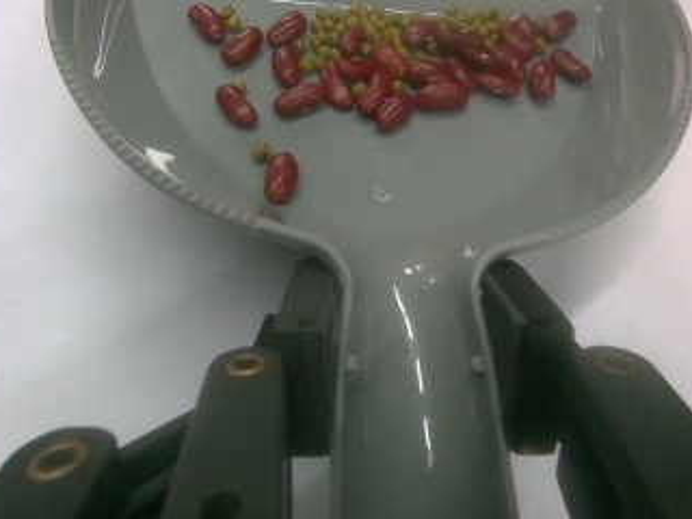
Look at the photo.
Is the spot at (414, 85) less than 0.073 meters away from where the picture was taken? No.
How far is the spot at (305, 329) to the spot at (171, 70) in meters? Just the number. 0.128
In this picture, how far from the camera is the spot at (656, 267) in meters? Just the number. 0.155
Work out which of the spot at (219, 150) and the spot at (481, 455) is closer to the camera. spot at (481, 455)
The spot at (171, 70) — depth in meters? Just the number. 0.163
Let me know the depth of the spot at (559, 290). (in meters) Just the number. 0.148
